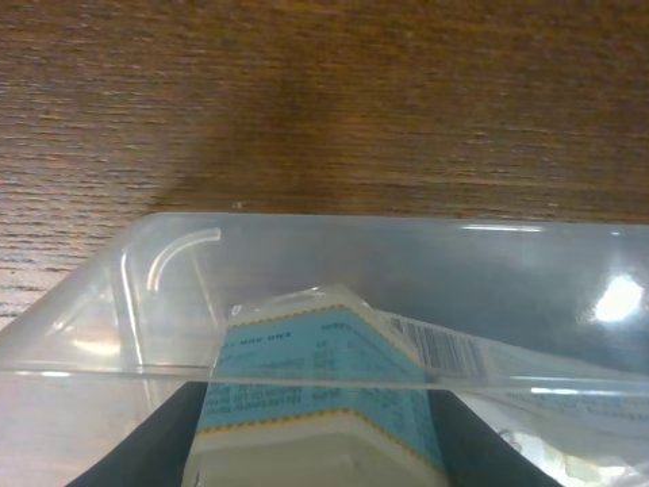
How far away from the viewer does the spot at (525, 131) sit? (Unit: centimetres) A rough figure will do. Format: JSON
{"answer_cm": 11}
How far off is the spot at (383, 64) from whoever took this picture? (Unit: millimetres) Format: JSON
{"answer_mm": 105}
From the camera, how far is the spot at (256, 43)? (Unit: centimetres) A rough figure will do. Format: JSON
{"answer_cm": 10}
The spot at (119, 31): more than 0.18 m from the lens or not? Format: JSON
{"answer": false}
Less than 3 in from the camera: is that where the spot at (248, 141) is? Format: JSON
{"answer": false}
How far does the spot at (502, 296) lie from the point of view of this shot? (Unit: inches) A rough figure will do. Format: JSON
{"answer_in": 5}
